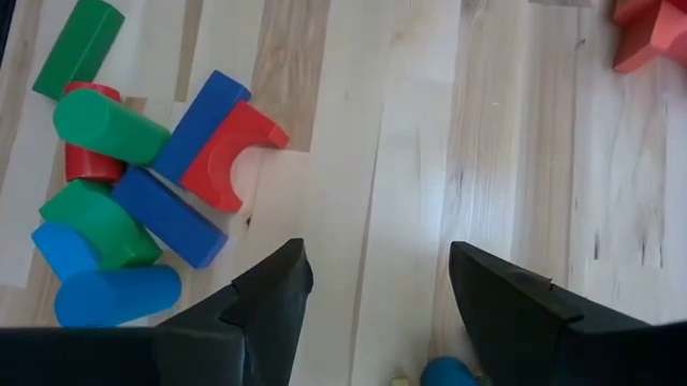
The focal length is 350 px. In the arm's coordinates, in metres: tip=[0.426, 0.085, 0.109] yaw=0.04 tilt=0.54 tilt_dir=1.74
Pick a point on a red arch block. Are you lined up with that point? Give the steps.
Red arch block: at (655, 36)
Going straight down, the gripper lands at: (380, 257)
Gap right in the picture ~ 0.152 m
Gap up in the picture ~ 0.119 m
Picture right, in the arm's axes = (cos(yaw), sin(yaw)) = (cos(0.04), sin(0.04)) = (0.999, 0.040)
Picture up, in the arm's axes = (-sin(yaw), cos(yaw)) = (-0.040, 0.999)
Move = gap right * picture right + gap up * picture up = 0.152 * (0.999, 0.040) + 0.119 * (-0.040, 0.999) = (0.147, 0.125) m
Target = tip + move = (0.426, 0.085) + (0.147, 0.125) = (0.573, 0.210) m
Length of the move = sqrt(0.147**2 + 0.125**2) = 0.193 m
Lined up (within 0.02 m)? 0.193 >= 0.02, so no
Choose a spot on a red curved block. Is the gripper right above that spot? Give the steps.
Red curved block: at (247, 130)
Going straight down, the gripper lands at: (380, 257)
Gap right in the picture ~ -0.076 m
Gap up in the picture ~ 0.072 m
Picture right, in the arm's axes = (cos(yaw), sin(yaw)) = (cos(0.04), sin(0.04)) = (0.999, 0.040)
Picture up, in the arm's axes = (-sin(yaw), cos(yaw)) = (-0.040, 0.999)
Move = gap right * picture right + gap up * picture up = -0.076 * (0.999, 0.040) + 0.072 * (-0.040, 0.999) = (-0.079, 0.069) m
Target = tip + move = (0.426, 0.085) + (-0.079, 0.069) = (0.347, 0.154) m
Length of the move = sqrt((-0.079)**2 + 0.069**2) = 0.105 m
Lined up (within 0.02 m)? 0.105 >= 0.02, so no
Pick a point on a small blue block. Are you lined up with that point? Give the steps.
Small blue block: at (222, 91)
Going straight down, the gripper lands at: (380, 257)
Gap right in the picture ~ -0.098 m
Gap up in the picture ~ 0.102 m
Picture right, in the arm's axes = (cos(yaw), sin(yaw)) = (cos(0.04), sin(0.04)) = (0.999, 0.040)
Picture up, in the arm's axes = (-sin(yaw), cos(yaw)) = (-0.040, 0.999)
Move = gap right * picture right + gap up * picture up = -0.098 * (0.999, 0.040) + 0.102 * (-0.040, 0.999) = (-0.102, 0.098) m
Target = tip + move = (0.426, 0.085) + (-0.102, 0.098) = (0.324, 0.183) m
Length of the move = sqrt((-0.102)**2 + 0.098**2) = 0.141 m
Lined up (within 0.02 m)? 0.141 >= 0.02, so no
